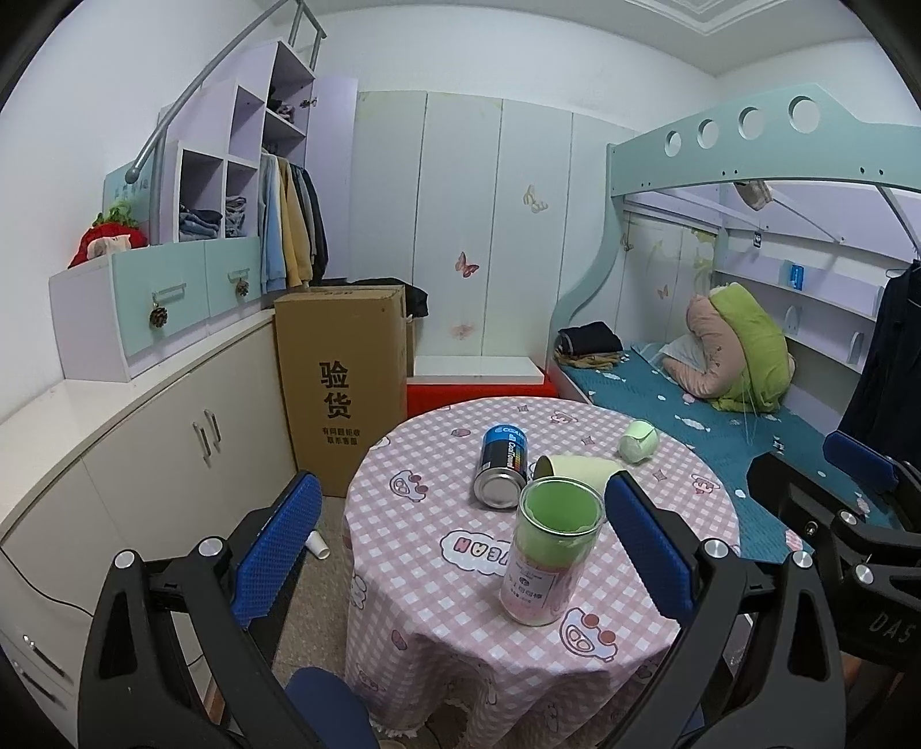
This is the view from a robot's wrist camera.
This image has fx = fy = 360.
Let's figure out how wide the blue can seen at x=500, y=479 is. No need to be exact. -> 6 cm
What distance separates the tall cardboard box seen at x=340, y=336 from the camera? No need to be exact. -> 116 cm
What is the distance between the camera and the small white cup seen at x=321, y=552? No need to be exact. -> 111 cm
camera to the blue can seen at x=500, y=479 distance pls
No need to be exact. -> 41 cm
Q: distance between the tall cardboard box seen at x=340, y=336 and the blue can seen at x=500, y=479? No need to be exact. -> 92 cm
